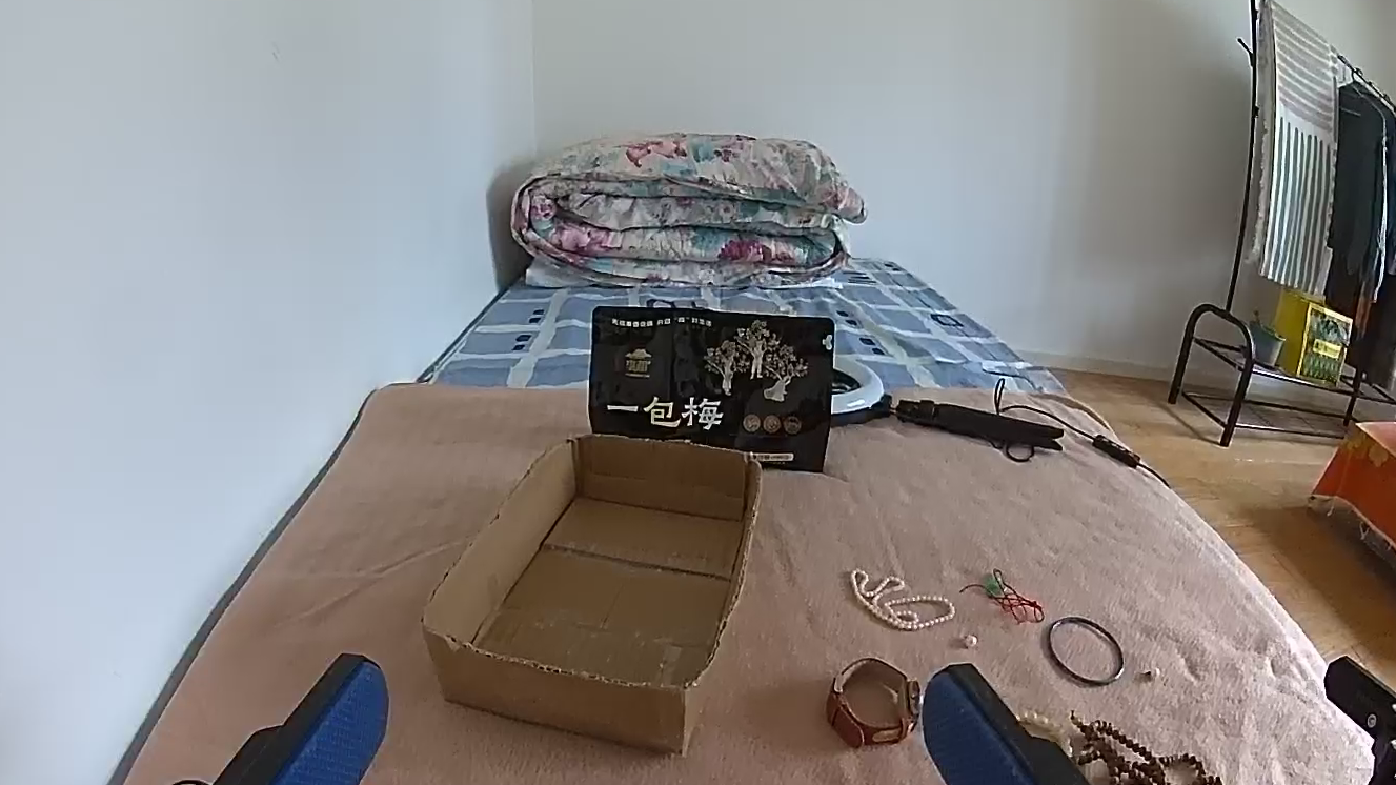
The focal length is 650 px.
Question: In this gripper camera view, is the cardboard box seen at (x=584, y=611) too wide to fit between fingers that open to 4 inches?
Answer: yes

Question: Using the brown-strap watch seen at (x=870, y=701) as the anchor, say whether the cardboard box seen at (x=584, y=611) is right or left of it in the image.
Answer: left

